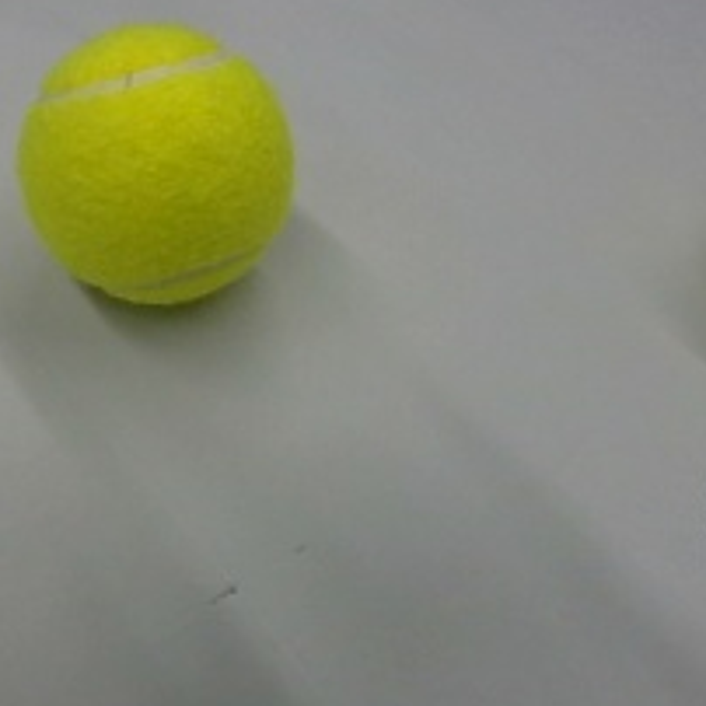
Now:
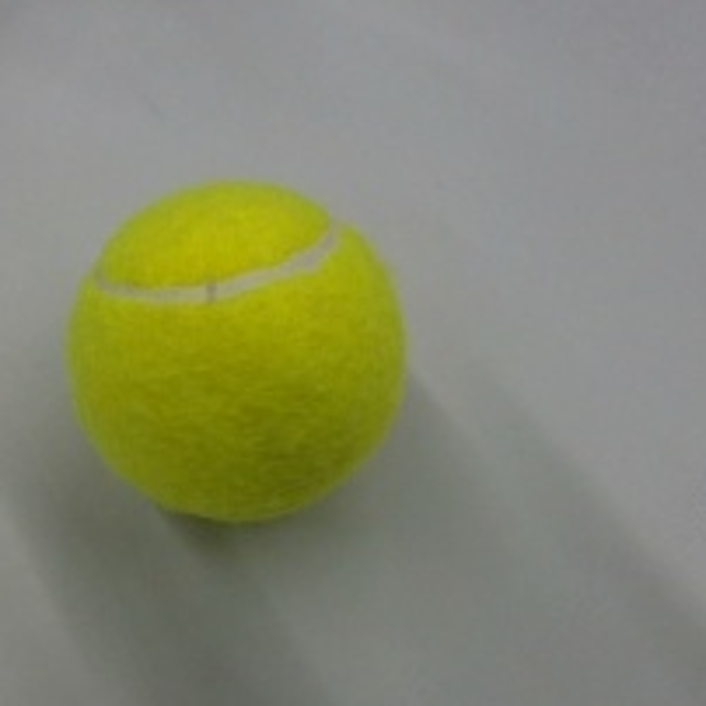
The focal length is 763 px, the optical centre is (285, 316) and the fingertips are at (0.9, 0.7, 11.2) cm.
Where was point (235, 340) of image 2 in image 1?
[149, 112]
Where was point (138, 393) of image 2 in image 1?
[75, 166]
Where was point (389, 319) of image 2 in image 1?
[273, 114]
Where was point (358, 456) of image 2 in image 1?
[258, 222]
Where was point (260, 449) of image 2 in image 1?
[176, 201]
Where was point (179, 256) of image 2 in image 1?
[103, 61]
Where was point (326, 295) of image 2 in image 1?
[219, 85]
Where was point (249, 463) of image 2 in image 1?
[168, 215]
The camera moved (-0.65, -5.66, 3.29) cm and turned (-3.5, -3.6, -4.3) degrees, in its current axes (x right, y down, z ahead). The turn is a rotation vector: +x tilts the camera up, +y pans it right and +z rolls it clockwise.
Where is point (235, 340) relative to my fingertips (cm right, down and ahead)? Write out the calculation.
In image 1: (149, 112)
Lens distortion: small
Corrected for the turn = (149, 112) rotated by (3.5, 3.6, 4.3) degrees = (213, 55)
Shift in y = 55 - 340 = -285 px
Pixels from centre = 55 - 316 = -261 px
Depth = (focal length * move down - pixels from centre * move ahead) / shift = (763 * (-5.66) - (-261) * 3.29) / (-285) = (-4318.58 - (-858.69)) / (-285) = -3459.89 / (-285) = 12.1 cm
Right of the camera = (x - centre x) * depth / focal length = (235 - 285) * 12.1 / 763 = -0.8 cm
Down from the camera = (y - centre y) * depth / focal length = (340 - 316) * 12.1 / 763 = 0.4 cm
From the fingertips = (right, down, depth) - fingertips = (-0.8, 0.4, 12.1) - (0.9, 0.7, 11.2) = (-1.7, -0.3, 0.9) cm
Between the fingers? maybe
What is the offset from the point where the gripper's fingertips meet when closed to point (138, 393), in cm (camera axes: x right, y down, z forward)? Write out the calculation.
In image 1: (75, 166)
Lens distortion: small
Corrected for the turn = (75, 166) rotated by (3.5, 3.6, 4.3) degrees = (137, 106)
Shift in y = 106 - 393 = -287 px
Pixels from centre = 106 - 316 = -210 px
Depth = (focal length * move down - pixels from centre * move ahead) / shift = (763 * (-5.66) - (-210) * 3.29) / (-287) = (-4318.58 - (-690.9)) / (-287) = -3627.68 / (-287) = 12.6 cm
Right of the camera = (x - centre x) * depth / focal length = (138 - 285) * 12.6 / 763 = -2.4 cm
Down from the camera = (y - centre y) * depth / focal length = (393 - 316) * 12.6 / 763 = 1.3 cm
From the fingertips = (right, down, depth) - fingertips = (-2.4, 1.3, 12.6) - (0.9, 0.7, 11.2) = (-3.3, 0.6, 1.4) cm
Between the fingers? maybe
